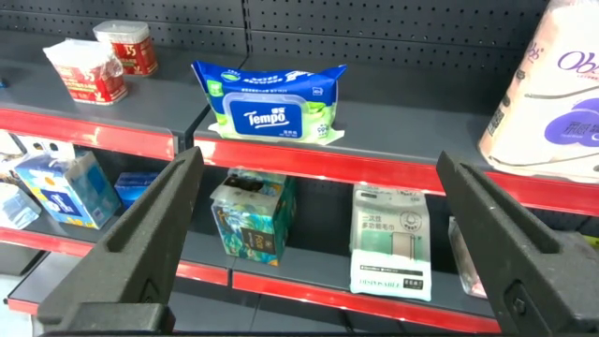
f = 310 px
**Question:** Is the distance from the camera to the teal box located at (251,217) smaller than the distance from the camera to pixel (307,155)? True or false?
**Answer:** False.

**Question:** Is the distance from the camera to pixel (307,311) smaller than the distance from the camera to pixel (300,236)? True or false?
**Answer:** False.

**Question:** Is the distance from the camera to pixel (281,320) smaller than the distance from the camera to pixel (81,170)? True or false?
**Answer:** False.

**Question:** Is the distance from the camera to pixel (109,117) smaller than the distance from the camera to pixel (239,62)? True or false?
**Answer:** True.

